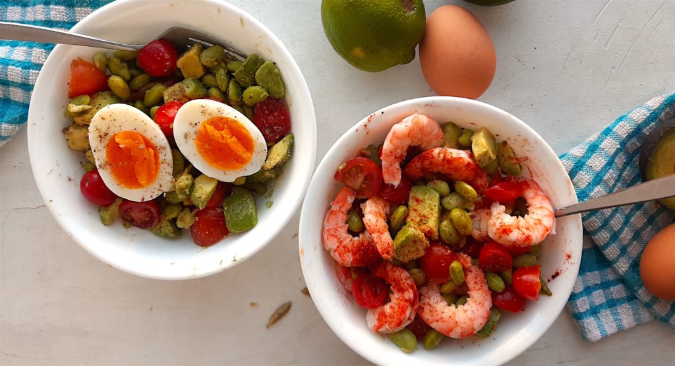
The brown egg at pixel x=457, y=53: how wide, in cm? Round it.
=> 4 centimetres
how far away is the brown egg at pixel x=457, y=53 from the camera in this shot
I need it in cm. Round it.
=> 36 centimetres
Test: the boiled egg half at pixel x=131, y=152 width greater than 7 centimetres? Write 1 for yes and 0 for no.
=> 0
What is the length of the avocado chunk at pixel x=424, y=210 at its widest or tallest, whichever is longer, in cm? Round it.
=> 3 centimetres
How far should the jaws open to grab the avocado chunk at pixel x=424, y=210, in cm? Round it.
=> 2 centimetres
